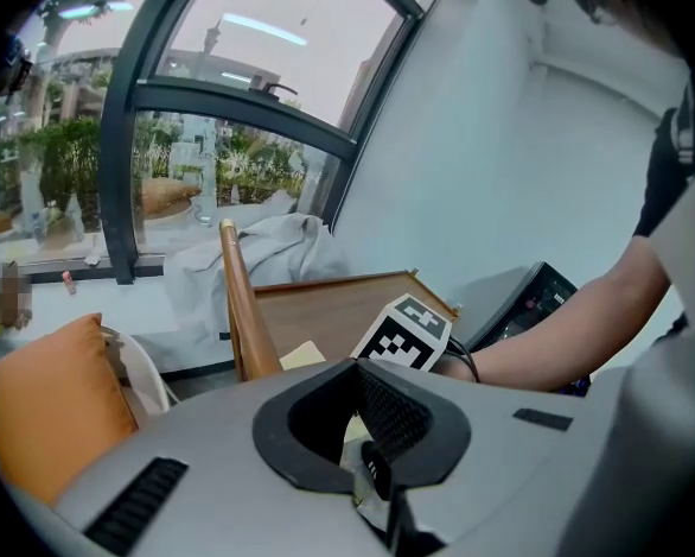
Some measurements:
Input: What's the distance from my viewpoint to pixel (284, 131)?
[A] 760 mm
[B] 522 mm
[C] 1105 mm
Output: B
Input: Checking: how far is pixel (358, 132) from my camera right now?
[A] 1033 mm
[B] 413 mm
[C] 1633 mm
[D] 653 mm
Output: D
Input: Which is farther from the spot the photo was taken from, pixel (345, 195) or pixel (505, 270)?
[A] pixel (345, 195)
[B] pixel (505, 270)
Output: B
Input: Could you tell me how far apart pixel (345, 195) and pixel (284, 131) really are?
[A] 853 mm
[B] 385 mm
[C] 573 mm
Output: B
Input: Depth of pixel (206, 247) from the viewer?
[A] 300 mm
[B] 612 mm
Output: B
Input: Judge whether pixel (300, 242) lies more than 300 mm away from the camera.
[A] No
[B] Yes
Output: B
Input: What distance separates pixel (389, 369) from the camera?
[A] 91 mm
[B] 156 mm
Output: A
